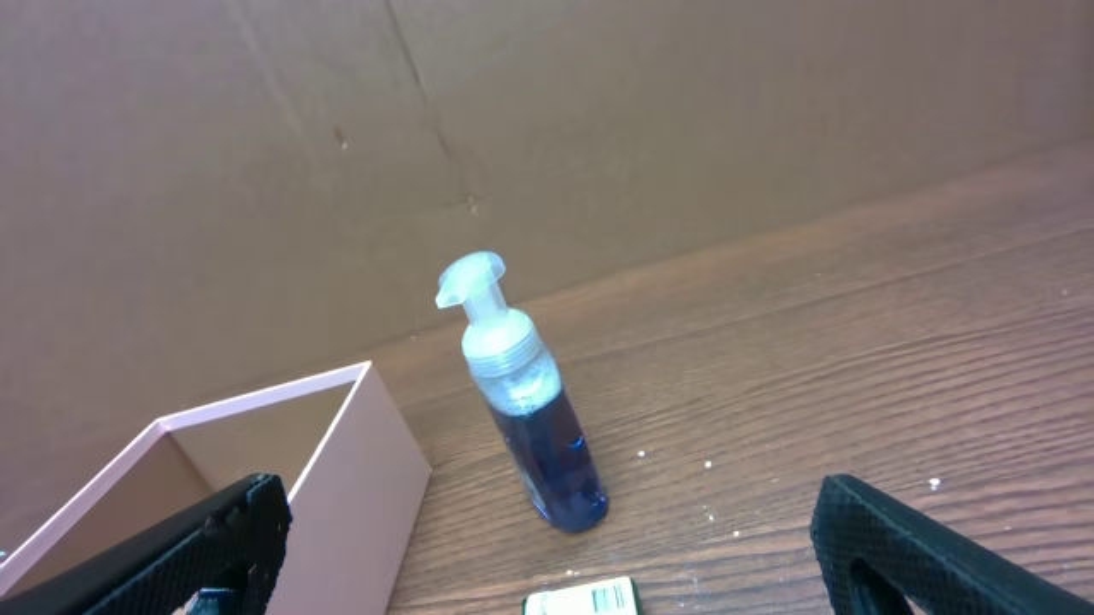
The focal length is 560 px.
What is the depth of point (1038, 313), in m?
0.357
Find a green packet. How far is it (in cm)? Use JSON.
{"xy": [609, 590], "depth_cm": 25.4}
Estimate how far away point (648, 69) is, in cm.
52.8
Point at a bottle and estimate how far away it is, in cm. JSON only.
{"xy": [510, 361], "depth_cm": 28.6}
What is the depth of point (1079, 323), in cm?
33.9
